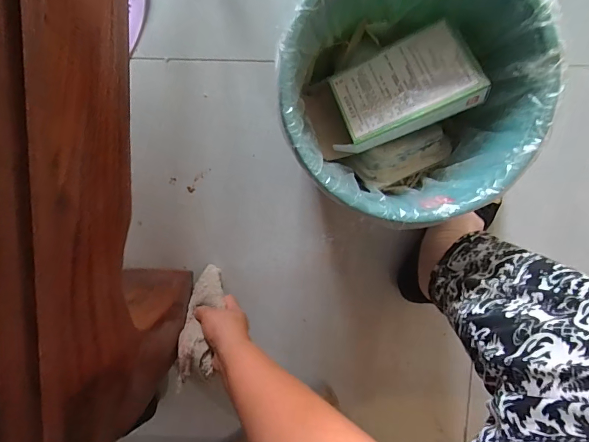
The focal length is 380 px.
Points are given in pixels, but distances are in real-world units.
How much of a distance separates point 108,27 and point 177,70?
10.81 inches

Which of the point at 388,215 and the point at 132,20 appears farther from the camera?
the point at 132,20

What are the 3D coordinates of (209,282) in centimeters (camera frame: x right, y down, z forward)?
(-12.1, 8.8, 54.4)

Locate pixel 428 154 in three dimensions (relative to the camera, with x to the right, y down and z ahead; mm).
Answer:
(150, -74, 426)

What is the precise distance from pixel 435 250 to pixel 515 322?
0.22m

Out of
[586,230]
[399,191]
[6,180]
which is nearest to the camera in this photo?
[6,180]

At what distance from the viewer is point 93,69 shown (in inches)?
11.11

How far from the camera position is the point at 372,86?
15.58 inches

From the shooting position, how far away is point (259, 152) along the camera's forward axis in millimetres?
572

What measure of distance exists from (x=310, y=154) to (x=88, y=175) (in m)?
0.17

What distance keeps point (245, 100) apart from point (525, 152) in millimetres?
371

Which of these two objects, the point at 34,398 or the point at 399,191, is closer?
the point at 34,398

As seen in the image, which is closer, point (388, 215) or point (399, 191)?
point (388, 215)

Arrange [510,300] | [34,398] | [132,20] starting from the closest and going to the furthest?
1. [34,398]
2. [510,300]
3. [132,20]

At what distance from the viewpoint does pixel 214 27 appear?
551 millimetres

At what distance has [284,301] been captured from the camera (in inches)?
23.72

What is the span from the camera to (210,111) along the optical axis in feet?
1.85

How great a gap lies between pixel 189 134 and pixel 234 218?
14.2 cm

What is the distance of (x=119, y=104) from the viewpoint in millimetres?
310

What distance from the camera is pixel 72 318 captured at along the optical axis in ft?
0.93

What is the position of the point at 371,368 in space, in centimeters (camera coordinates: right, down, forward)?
(13.4, 25.7, 66.6)

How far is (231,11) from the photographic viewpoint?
0.55 metres

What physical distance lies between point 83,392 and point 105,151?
0.19 meters
